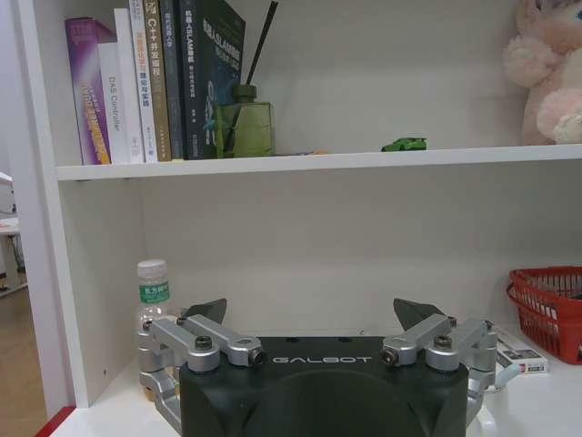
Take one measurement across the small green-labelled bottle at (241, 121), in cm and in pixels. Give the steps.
Physical span ≈ 8.7 cm
Edges: (217, 122), (271, 120)
Apparent span = √((271 − 217)² + (122 − 120)²) = 54 px
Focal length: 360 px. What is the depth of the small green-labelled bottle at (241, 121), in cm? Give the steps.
Depth = focal length × physical span / apparent span = 360 × 8.7 / 54 = 58.0 cm
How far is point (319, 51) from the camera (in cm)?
66.3
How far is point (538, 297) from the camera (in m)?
0.598
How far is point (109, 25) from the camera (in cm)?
60.8
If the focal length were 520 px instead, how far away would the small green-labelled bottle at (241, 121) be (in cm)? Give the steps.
Depth = focal length × physical span / apparent span = 520 × 8.7 / 54 = 83.8 cm
